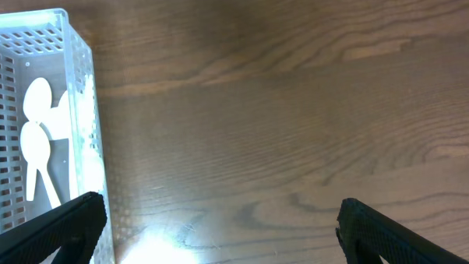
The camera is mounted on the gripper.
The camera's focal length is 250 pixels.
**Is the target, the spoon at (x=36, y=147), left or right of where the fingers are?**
Should be left.

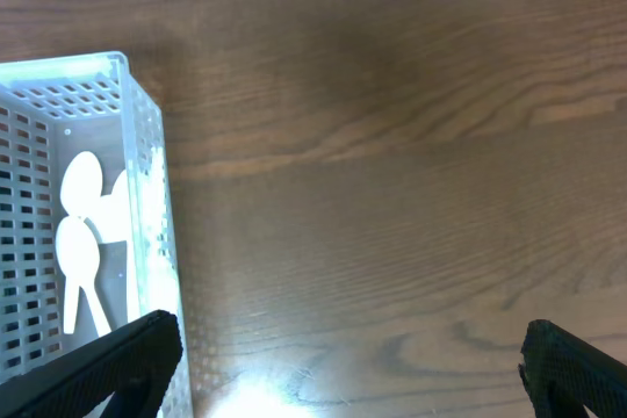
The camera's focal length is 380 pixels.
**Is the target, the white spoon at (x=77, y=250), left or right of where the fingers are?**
Should be left.

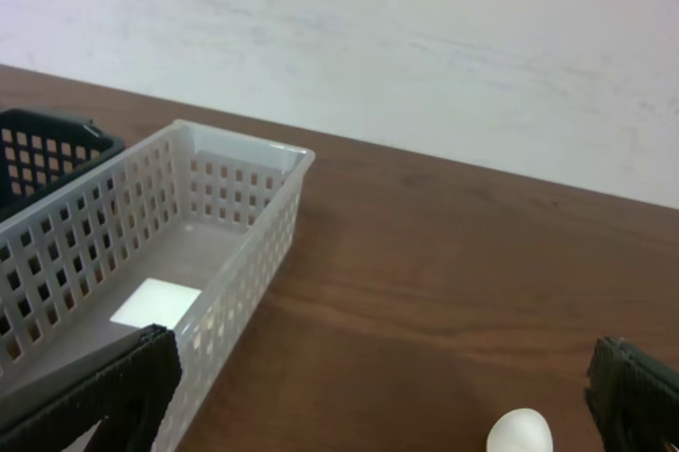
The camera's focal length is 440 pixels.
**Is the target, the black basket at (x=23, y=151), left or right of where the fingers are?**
Should be left.

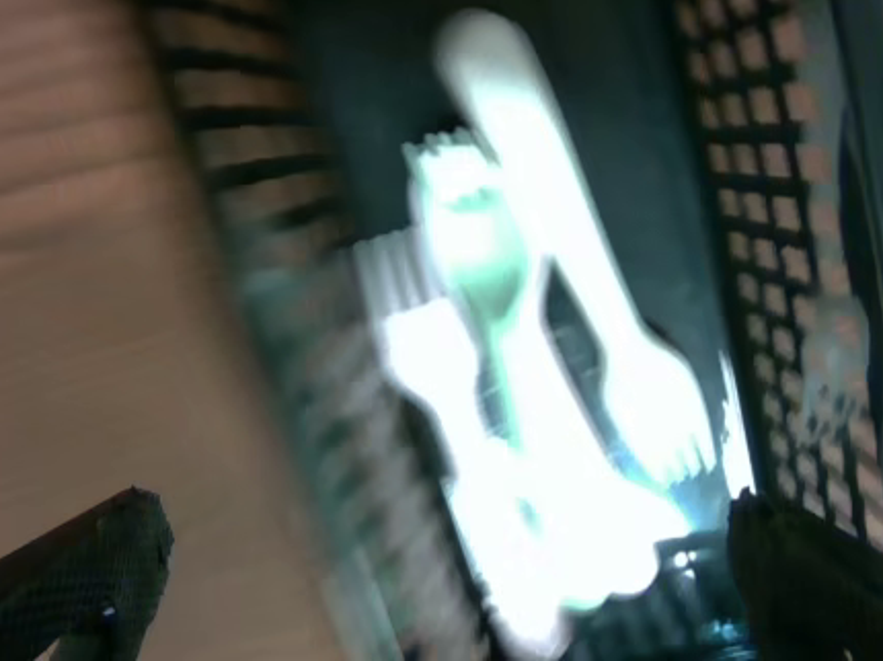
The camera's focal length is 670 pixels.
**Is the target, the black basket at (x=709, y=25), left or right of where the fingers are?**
Should be right.

